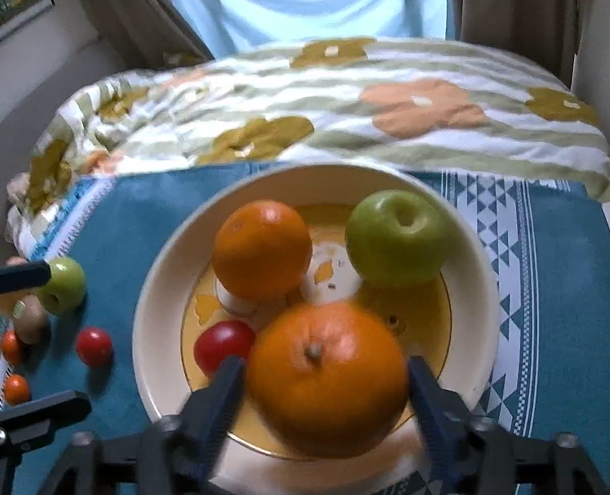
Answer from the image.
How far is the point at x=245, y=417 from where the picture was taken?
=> 0.145 metres.
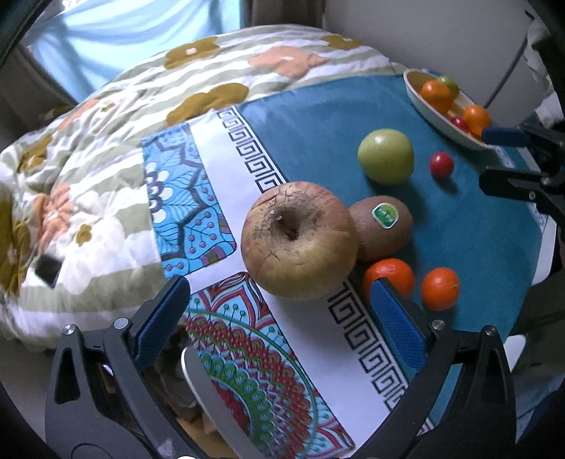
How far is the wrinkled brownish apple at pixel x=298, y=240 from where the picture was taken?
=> 0.112 metres.
